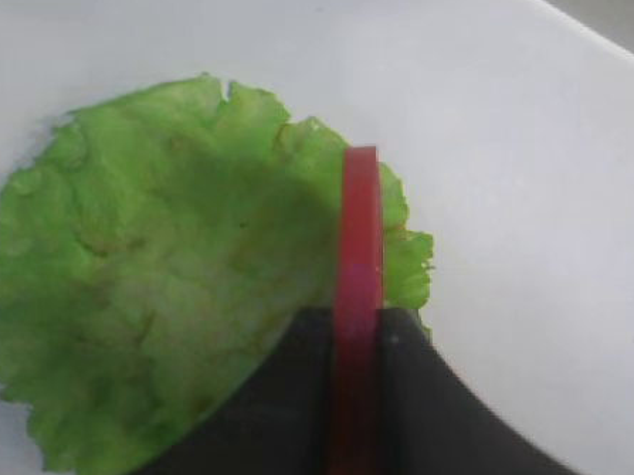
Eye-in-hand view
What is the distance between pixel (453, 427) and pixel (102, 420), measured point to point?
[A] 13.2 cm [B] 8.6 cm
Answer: [A] 13.2 cm
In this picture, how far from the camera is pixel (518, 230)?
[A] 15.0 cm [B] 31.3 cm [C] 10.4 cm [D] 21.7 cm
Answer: [D] 21.7 cm
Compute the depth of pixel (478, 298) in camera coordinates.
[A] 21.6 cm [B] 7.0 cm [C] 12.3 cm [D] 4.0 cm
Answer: [A] 21.6 cm
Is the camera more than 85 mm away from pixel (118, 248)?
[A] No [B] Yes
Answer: [B] Yes
